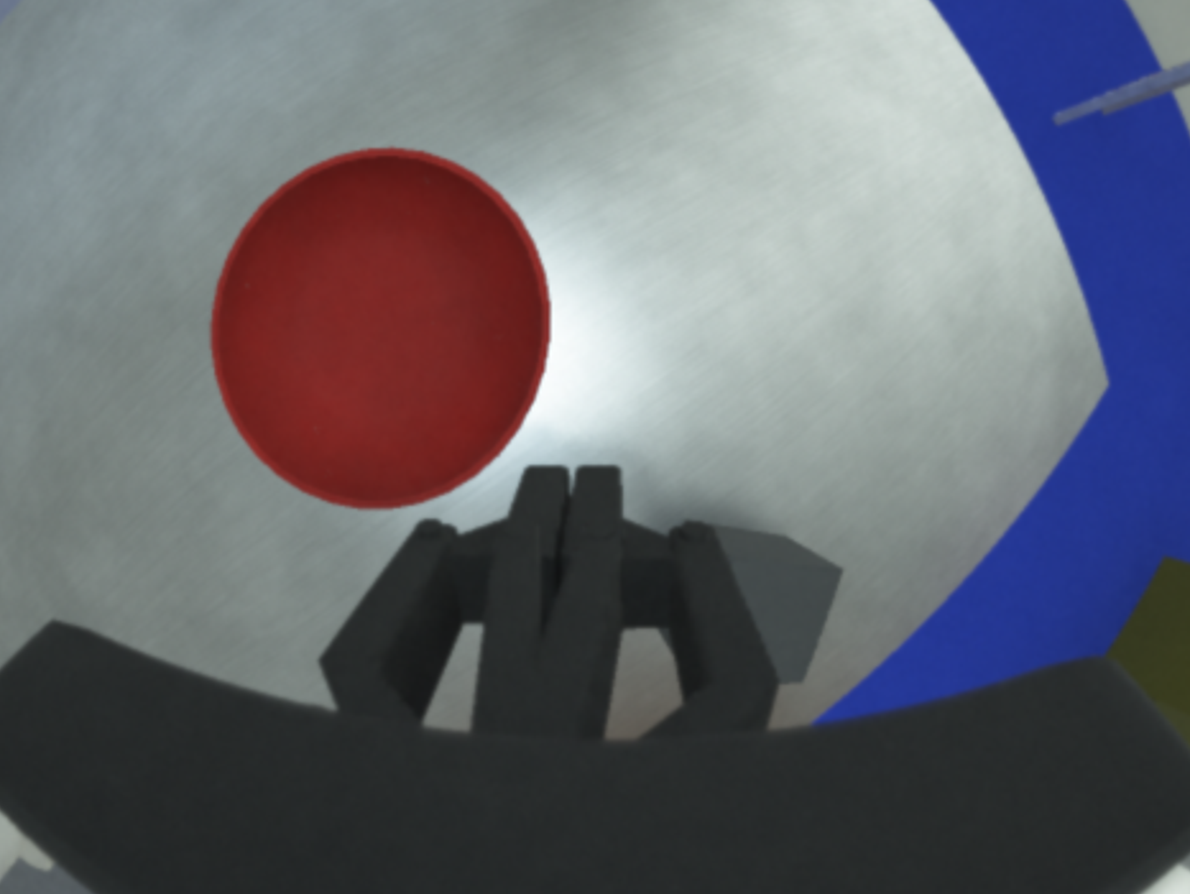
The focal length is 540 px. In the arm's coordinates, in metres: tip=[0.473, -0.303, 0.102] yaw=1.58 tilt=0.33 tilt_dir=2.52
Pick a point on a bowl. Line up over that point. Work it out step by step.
Bowl: at (381, 328)
Spot straight below the gripper: (546, 445)
Offset right in the image ≈ -0.061 m
Offset up in the image ≈ 0.045 m
Image right, in the arm's axes = (cos(yaw), sin(yaw)) = (cos(1.58), sin(1.58)) = (-0.009, 1.000)
Image up, in the arm's axes = (-sin(yaw), cos(yaw)) = (-1.000, -0.009)
Move = offset right × image right + offset up × image up = -0.061 × (-0.009, 1.000) + 0.045 × (-1.000, -0.009) = (-0.044, -0.061) m
Target = tip + move = (0.473, -0.303) + (-0.044, -0.061) = (0.429, -0.364) m
Distance to move = √((-0.044)² + (-0.061)²) = 0.075 m
Lined up before the move (within 0.02 m)? 0.075 ≥ 0.02, so no
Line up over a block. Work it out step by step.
Block: at (780, 596)
Spot straight below the gripper: (546, 445)
Offset right in the image ≈ 0.073 m
Offset up in the image ≈ -0.049 m
Image right, in the arm's axes = (cos(yaw), sin(yaw)) = (cos(1.58), sin(1.58)) = (-0.009, 1.000)
Image up, in the arm's axes = (-sin(yaw), cos(yaw)) = (-1.000, -0.009)
Move = offset right × image right + offset up × image up = 0.073 × (-0.009, 1.000) + (-0.049) × (-1.000, -0.009) = (0.048, 0.073) m
Target = tip + move = (0.473, -0.303) + (0.048, 0.073) = (0.521, -0.230) m
Distance to move = √(0.048² + 0.073²) = 0.087 m
Lined up before the move (within 0.02 m)? 0.087 ≥ 0.02, so no
